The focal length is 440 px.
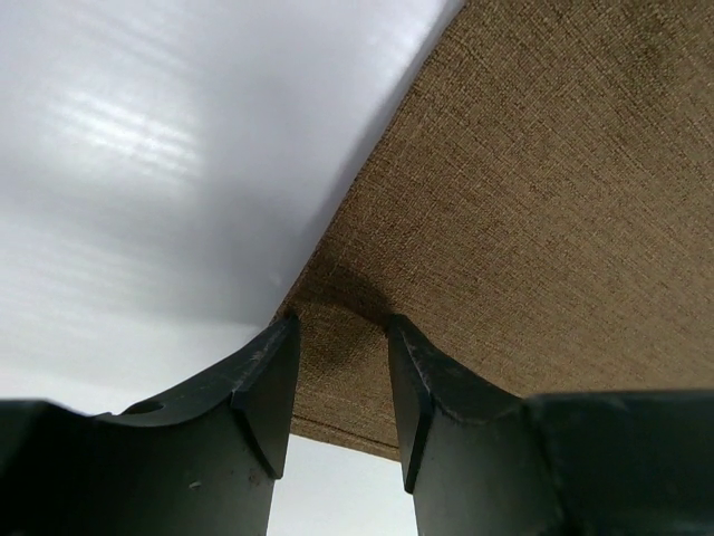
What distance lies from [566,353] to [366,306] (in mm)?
94

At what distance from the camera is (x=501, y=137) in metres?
0.128

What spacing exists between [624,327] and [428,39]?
0.146 meters

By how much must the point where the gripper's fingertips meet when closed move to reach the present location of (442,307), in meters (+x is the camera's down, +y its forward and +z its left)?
(-0.004, 0.007, -0.035)

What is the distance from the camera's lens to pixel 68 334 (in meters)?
0.135

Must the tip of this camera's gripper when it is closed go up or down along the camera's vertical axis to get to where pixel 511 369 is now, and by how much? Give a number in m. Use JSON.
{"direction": "down", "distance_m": 0.023}

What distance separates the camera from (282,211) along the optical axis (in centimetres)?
12.7

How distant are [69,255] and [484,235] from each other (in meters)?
0.126

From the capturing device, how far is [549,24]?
0.375 feet

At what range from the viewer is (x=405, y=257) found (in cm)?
14.3

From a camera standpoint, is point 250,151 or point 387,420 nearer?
point 250,151

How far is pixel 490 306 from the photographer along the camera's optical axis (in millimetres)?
161

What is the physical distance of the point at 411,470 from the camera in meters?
0.088

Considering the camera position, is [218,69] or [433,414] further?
[218,69]

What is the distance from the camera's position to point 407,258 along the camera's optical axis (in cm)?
14.3

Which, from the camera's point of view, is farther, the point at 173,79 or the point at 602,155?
the point at 602,155

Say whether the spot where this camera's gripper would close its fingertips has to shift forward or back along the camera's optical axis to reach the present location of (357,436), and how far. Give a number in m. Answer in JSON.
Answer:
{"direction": "forward", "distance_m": 0.032}

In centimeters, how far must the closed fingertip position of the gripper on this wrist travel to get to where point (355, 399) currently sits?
4.0

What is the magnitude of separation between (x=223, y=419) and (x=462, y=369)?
51 mm

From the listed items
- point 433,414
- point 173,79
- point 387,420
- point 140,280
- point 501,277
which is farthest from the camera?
point 387,420

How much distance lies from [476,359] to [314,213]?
0.296ft

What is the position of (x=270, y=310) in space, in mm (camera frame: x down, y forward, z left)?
(12, 144, 30)

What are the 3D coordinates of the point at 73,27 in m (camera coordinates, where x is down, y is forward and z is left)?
(-0.055, 0.096, 0.064)

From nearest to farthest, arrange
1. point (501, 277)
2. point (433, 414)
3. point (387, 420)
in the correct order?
point (433, 414) → point (501, 277) → point (387, 420)

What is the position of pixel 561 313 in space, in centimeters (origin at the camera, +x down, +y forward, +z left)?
(1.5, 17.2, -8.0)

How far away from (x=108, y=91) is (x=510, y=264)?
13.0 cm

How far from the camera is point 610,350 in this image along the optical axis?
0.620ft
